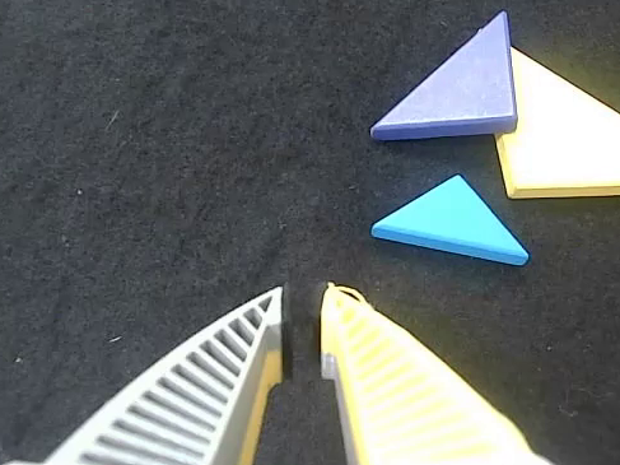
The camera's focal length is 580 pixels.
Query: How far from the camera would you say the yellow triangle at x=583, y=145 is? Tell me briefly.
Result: Somewhere near 19.1cm.
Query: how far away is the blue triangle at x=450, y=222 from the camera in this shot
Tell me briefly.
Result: It's 18.1cm away.
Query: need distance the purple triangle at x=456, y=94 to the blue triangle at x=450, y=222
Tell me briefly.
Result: Close to 4.6cm.
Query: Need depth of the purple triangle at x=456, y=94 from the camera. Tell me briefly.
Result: About 19.5cm.
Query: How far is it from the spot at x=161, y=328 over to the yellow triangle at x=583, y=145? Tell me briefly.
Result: Close to 14.8cm.
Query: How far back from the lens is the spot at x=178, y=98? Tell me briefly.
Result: The depth is 21.1cm.
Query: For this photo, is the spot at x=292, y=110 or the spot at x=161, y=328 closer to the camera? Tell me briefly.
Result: Looks like the spot at x=161, y=328.
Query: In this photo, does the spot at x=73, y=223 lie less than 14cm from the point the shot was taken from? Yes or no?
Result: no
